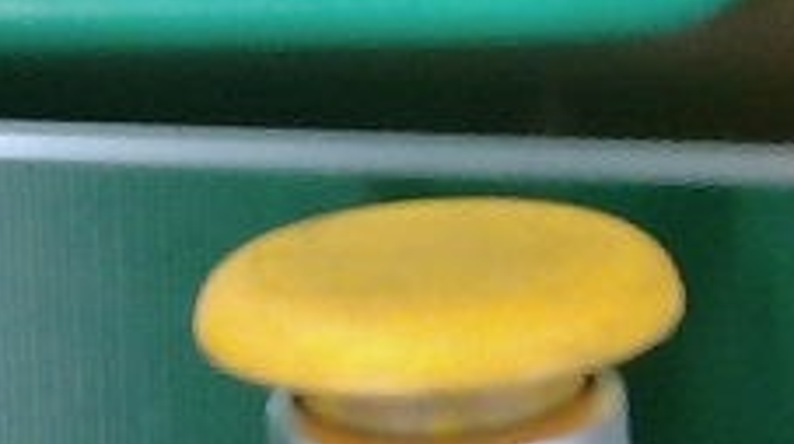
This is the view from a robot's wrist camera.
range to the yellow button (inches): 5.2
